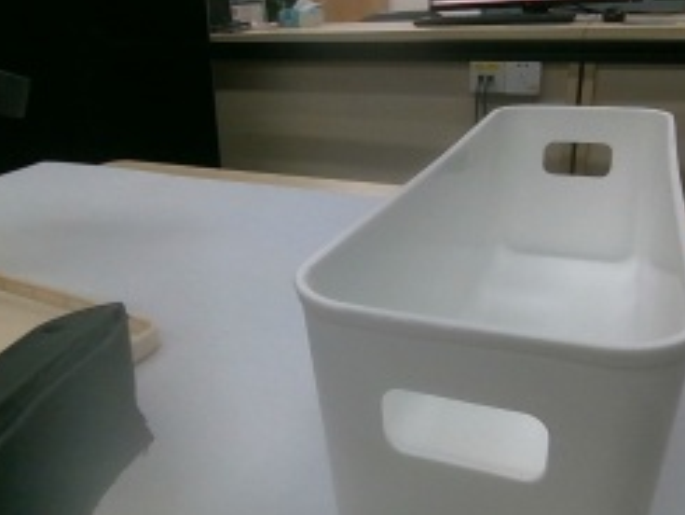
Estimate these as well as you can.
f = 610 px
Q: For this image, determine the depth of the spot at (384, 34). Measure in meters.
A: 1.271 m
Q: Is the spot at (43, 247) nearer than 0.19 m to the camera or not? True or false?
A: false
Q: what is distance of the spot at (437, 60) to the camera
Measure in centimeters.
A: 120.9 cm
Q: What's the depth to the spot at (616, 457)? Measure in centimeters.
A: 13.0 cm
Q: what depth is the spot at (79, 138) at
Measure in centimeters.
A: 162.3 cm
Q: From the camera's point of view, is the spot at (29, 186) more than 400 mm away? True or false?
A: true
